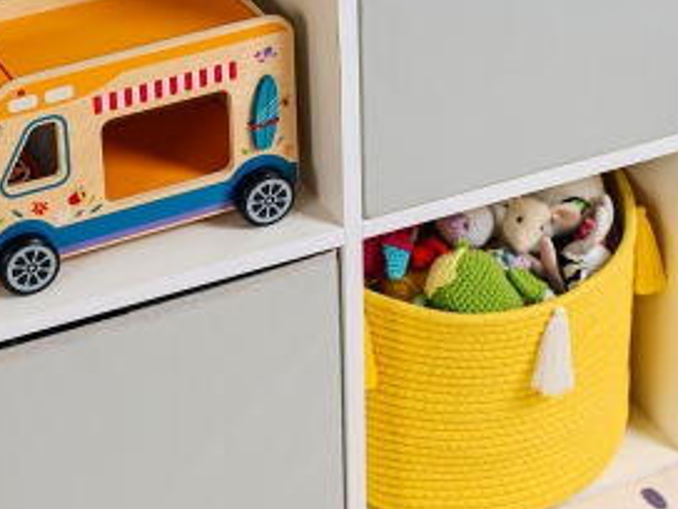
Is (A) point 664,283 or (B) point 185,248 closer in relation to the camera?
(B) point 185,248

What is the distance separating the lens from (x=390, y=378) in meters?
1.73

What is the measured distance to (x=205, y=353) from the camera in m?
1.58

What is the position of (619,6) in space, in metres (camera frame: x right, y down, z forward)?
(0.23, -0.20, 1.63)

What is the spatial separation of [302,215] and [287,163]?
0.05 m

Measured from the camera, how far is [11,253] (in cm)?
149

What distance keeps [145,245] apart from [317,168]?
0.15 meters

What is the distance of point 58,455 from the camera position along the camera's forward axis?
1554mm

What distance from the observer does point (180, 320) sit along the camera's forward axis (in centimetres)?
155

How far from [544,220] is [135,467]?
0.43 meters

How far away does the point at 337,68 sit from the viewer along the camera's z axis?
152cm

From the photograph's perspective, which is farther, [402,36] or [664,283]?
[664,283]

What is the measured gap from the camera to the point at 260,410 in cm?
163

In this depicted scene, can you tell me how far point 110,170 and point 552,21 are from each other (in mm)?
372

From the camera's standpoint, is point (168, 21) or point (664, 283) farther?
point (664, 283)

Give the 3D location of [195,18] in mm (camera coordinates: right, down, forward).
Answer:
(-111, -182, 1550)

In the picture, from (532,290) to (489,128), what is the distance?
0.18 metres

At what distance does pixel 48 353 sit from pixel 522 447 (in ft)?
1.56

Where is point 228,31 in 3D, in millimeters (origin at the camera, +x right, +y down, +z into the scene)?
(-83, -167, 1502)

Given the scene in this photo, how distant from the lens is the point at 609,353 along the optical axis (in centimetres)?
180

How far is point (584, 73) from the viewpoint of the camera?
5.38 ft
